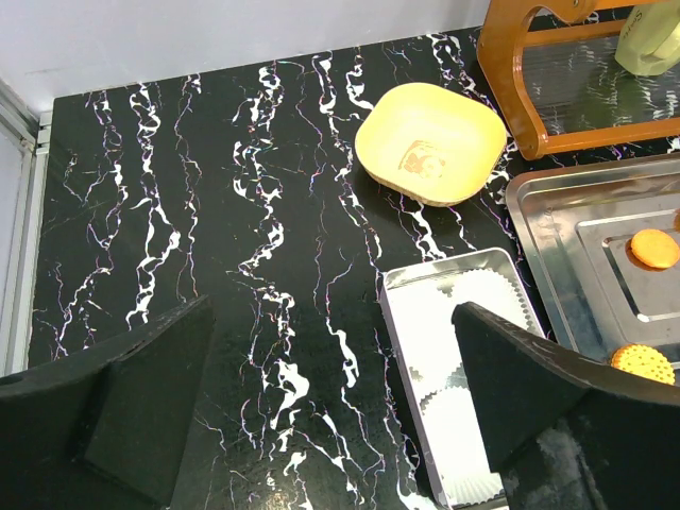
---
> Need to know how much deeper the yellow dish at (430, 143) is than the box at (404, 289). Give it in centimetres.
10.5 cm
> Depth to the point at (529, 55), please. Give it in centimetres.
53.3 cm
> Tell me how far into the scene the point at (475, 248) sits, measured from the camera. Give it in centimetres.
41.8 cm
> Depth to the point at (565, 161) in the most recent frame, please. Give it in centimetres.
46.4 cm
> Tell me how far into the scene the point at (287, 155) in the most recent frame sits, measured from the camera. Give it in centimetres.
47.4 cm
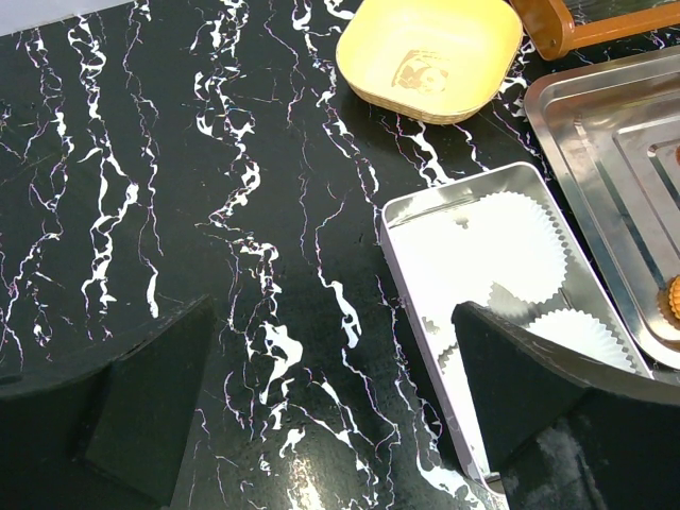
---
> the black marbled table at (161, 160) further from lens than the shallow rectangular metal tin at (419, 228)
Yes
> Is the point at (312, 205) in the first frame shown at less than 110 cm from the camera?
Yes
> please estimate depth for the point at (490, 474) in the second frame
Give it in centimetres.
23.7 cm
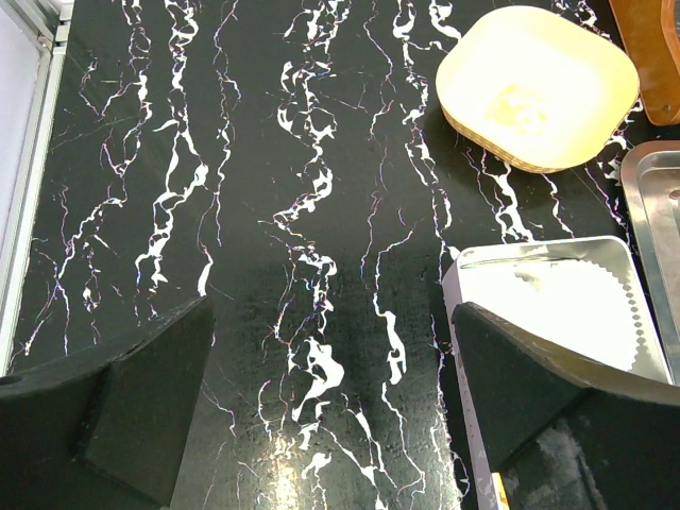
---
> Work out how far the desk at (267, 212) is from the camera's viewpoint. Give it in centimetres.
34.1 cm
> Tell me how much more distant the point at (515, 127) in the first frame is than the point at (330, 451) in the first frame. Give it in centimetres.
13.0 cm
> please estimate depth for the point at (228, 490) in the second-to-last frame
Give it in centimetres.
27.3 cm
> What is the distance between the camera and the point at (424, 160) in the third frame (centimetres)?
35.3 cm
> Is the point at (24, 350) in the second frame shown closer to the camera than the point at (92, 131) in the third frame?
Yes
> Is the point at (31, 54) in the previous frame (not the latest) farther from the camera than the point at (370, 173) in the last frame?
Yes
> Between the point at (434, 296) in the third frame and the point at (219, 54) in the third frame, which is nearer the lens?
The point at (434, 296) in the third frame
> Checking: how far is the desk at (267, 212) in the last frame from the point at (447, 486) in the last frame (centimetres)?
23.9 cm
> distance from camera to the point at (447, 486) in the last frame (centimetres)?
27.1 cm
